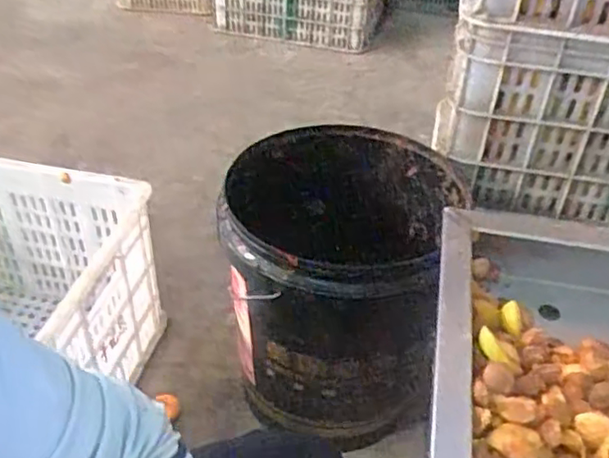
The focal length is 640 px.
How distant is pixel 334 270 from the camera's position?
68.4cm

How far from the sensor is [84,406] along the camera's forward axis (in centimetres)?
30.0

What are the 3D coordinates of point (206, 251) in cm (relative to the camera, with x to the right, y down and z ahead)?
(-18.0, 4.1, 116.9)

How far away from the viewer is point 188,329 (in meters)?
1.079

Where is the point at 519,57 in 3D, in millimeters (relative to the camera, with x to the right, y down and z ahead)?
(253, -203, 766)

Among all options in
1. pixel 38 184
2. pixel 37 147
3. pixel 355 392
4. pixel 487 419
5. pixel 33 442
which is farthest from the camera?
pixel 37 147

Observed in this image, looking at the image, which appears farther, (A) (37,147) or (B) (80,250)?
(A) (37,147)

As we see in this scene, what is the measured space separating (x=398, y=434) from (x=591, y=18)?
572 mm

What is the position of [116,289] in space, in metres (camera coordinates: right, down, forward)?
(-0.259, 0.083, 0.879)

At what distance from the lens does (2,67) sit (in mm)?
1577

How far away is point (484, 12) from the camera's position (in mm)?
756

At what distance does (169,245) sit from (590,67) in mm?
751

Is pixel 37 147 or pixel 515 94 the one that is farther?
pixel 37 147

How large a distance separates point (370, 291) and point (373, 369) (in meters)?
0.141

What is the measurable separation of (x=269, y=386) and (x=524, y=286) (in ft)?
1.251

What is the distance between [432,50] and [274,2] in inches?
18.93

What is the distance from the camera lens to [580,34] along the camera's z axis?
2.424 feet

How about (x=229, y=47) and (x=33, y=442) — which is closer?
(x=33, y=442)

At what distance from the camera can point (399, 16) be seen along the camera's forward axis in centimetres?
161.1

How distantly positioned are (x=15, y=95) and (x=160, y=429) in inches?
57.62

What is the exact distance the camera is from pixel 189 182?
51.94 inches

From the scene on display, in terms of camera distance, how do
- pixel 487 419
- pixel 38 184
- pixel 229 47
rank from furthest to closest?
pixel 229 47 → pixel 38 184 → pixel 487 419

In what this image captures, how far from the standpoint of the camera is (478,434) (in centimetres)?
44.0
